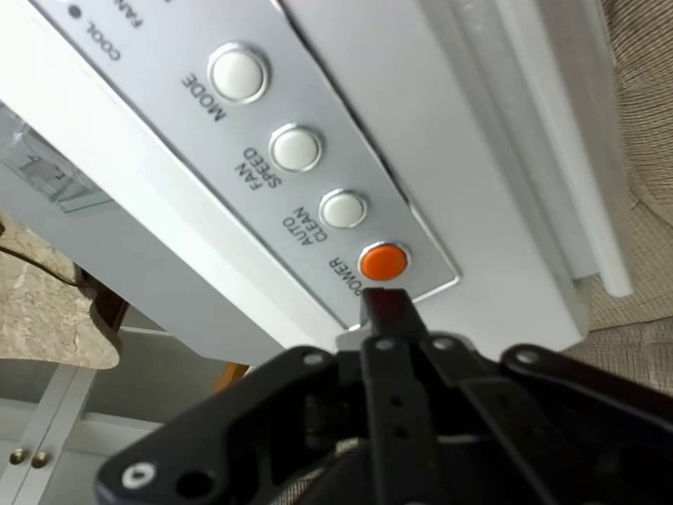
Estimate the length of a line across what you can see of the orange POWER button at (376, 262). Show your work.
Actual size ≈ 1.7 cm
Edges: (358, 262), (409, 262)
Size in pixels = 409 - 358 = 51 px
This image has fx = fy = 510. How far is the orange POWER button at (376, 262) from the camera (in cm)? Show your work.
Depth = focal length × actual size / size in pixels = 510 × 1.7 / 51 = 17.0 cm
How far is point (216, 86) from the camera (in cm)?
12.7
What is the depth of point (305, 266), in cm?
17.2
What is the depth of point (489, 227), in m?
0.164
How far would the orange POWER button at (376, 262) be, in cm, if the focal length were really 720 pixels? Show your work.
Depth = focal length × actual size / size in pixels = 720 × 1.7 / 51 = 24.0 cm
